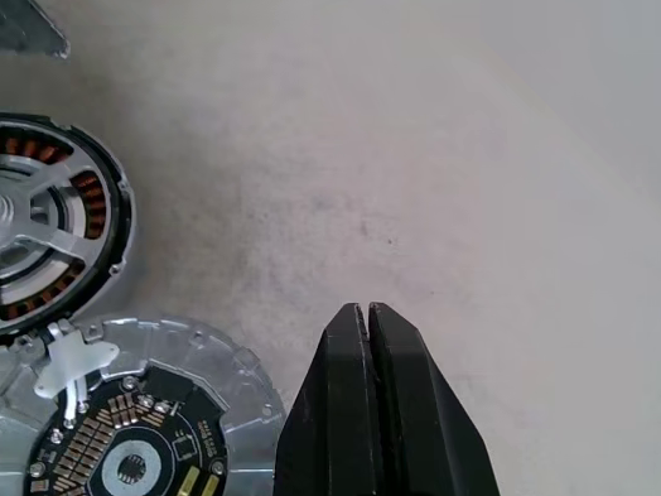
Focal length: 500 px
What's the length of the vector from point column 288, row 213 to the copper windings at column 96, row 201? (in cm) 8.5cm or so.
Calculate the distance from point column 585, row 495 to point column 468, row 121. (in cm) Roughly 19.9cm.
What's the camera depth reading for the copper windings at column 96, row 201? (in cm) 16.1cm from the camera.
